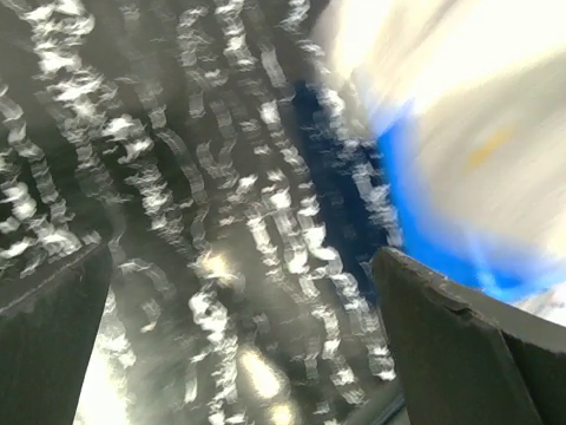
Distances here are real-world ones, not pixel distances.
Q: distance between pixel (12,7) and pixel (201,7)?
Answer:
21 centimetres.
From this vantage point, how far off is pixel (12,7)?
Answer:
40 centimetres.
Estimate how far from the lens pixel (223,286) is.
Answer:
47 centimetres.
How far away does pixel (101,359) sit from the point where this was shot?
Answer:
38 centimetres.
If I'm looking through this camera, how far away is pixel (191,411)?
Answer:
42 centimetres.
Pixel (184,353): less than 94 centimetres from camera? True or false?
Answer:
True.
